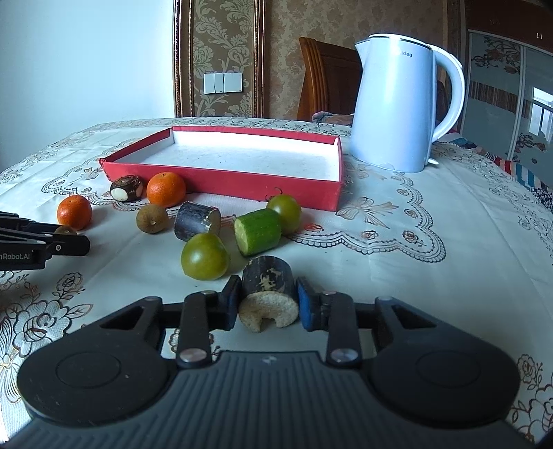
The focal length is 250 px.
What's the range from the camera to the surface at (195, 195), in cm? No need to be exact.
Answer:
29 centimetres
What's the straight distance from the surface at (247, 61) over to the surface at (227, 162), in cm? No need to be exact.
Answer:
88 centimetres
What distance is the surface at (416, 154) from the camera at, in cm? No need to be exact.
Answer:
38 centimetres
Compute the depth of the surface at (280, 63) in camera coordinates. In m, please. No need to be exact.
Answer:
1.12 metres
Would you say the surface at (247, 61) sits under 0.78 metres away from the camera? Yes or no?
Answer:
No
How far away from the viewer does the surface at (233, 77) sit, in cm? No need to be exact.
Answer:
100 centimetres
